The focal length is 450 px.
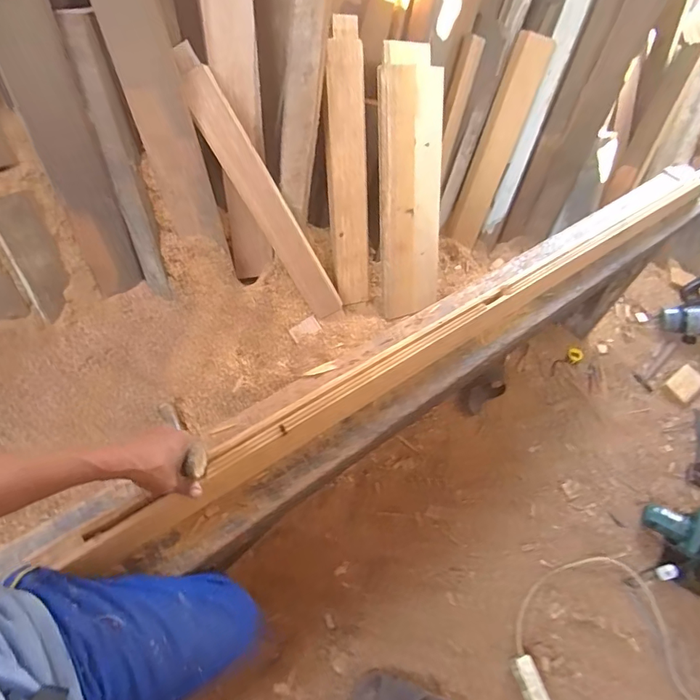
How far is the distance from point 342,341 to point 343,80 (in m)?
0.651

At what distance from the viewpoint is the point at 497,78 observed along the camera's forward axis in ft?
4.775

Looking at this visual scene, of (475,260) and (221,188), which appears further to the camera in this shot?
(475,260)

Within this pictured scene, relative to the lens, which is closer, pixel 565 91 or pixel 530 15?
pixel 530 15

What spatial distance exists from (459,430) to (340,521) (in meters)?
0.511

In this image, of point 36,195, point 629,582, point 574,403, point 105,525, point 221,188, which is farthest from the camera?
point 574,403

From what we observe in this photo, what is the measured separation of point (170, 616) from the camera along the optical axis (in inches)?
22.26

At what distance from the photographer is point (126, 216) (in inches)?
41.12

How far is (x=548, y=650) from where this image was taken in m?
1.203

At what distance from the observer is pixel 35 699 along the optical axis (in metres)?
0.428

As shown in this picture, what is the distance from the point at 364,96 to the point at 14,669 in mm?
1261

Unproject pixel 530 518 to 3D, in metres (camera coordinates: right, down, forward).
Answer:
(0.565, 0.528, 1.404)

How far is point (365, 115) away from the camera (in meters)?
1.191

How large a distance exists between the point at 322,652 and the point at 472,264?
4.485ft

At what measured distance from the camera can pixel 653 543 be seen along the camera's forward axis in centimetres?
136.9

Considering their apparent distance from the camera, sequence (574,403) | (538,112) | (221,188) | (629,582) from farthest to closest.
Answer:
(574,403) > (538,112) > (629,582) > (221,188)

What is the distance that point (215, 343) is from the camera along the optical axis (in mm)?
1234

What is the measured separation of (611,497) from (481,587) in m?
0.554

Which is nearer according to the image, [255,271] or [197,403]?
[197,403]

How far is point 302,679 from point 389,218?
1.216m

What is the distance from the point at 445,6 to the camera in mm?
1129

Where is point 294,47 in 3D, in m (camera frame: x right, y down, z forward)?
(-0.118, -0.643, 0.954)

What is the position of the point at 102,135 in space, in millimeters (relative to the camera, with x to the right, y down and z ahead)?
(-523, -454, 949)
